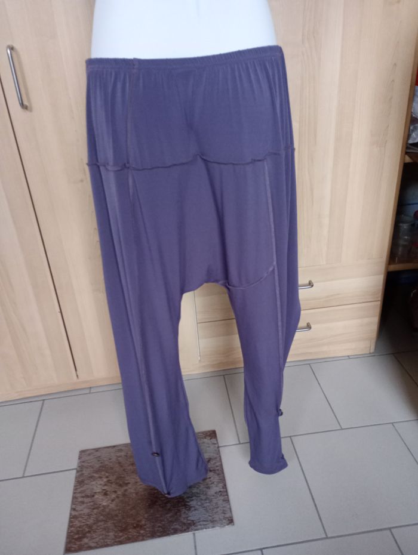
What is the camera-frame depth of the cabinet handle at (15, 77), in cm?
105.7
